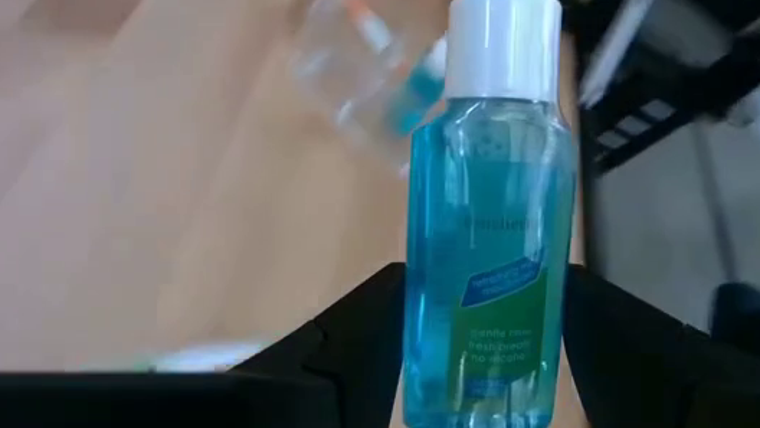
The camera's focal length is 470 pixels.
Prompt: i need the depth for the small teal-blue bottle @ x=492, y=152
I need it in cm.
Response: 9.0

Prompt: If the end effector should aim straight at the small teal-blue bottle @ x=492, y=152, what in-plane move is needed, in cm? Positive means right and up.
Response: +0.1, +3.4

